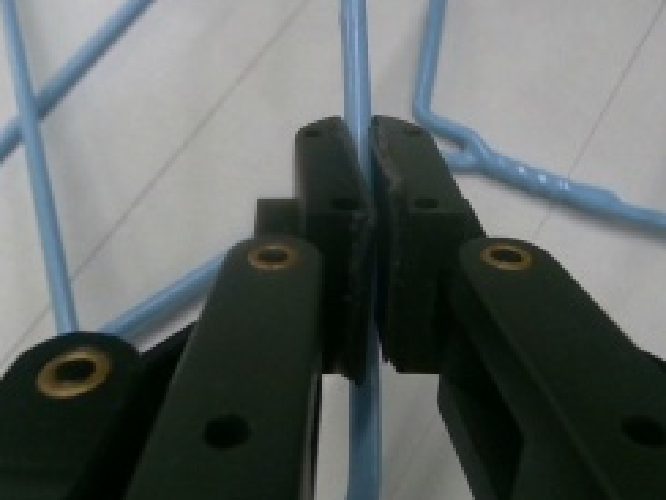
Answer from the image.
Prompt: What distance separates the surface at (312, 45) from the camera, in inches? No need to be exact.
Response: Depth: 7 inches.

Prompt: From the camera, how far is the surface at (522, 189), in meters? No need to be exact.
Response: 0.15 meters.

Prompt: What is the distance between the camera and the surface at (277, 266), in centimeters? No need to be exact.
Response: Close to 8 centimeters.

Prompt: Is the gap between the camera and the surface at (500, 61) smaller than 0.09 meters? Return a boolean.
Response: False

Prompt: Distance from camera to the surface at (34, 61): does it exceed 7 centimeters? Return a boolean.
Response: True

